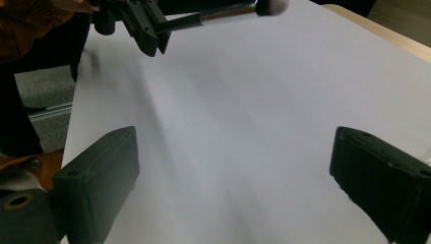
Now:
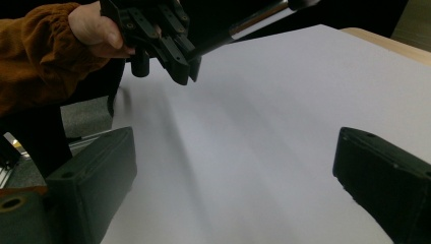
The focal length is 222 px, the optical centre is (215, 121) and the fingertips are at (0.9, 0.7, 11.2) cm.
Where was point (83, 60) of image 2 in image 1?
[40, 10]
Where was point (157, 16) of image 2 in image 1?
out of view
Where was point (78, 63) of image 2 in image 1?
[34, 14]
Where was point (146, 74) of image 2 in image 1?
[112, 33]
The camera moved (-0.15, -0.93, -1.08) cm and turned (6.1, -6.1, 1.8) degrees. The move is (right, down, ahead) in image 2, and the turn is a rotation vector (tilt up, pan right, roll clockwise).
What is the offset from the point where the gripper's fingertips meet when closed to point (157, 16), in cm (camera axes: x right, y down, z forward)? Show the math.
Same point in image 1: out of view, so can't triangulate
Depth by eye ≈ 22.2 cm
Right of the camera = (x − centre x) × depth ÷ focal length = (157 − 215) × 22.2 ÷ 222 = -5.8 cm
Down from the camera = (y − centre y) × depth ÷ focal length = (16 − 121) × 22.2 ÷ 222 = -10.5 cm
Offset = (right, down, depth) − fingertips = (-5.8, -10.5, 22.2) − (0.9, 0.7, 11.2) = (-6.7, -11.2, 11.0) cm
Is that point where the fingertips would close? no
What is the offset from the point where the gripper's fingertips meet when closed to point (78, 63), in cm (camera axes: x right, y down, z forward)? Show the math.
Same point in image 1: (34, 14)
Lens distortion: small
With the camera's turn undone = (34, 14) rotated by (-6.1, 6.1, -1.8) degrees = (74, 53)
Shift in y = 53 − 63 = -10 px
Pixels from centre = 53 − 121 = -68 px
Depth = (focal length × move down − pixels from centre × move ahead) ÷ shift = (222 × (-0.93) − (-68) × (-1.08)) ÷ (-10) = (-206.46 − 73.44) ÷ (-10) = -279.9 ÷ (-10) = 28.0 cm
Right of the camera = (x − centre x) × depth ÷ focal length = (78 − 215) × 28.0 ÷ 222 = -17.3 cm
Down from the camera = (y − centre y) × depth ÷ focal length = (63 − 121) × 28.0 ÷ 222 = -7.3 cm
Offset = (right, down, depth) − fingertips = (-17.3, -7.3, 28.0) − (0.9, 0.7, 11.2) = (-18.2, -8.0, 16.8) cm
Is that point where the fingertips would close? no
